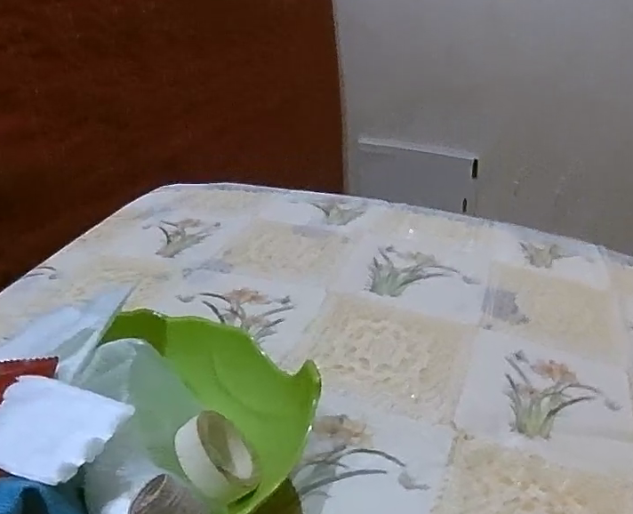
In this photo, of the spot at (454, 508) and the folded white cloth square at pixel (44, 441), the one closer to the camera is the folded white cloth square at pixel (44, 441).
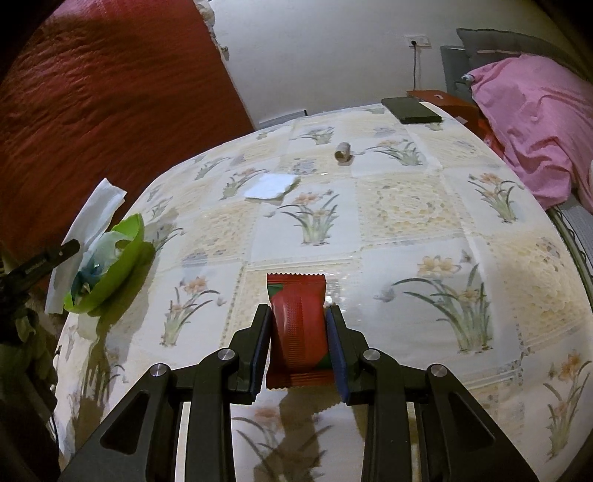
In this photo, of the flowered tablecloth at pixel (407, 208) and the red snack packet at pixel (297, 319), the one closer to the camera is the red snack packet.
